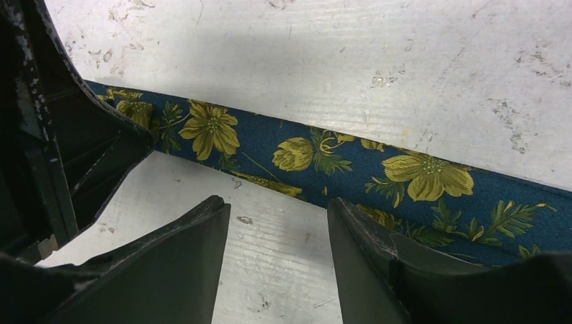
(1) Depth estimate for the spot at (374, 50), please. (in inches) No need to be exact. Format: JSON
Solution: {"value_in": 7}
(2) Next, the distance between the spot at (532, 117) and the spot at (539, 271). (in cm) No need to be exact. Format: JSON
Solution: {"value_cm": 16}
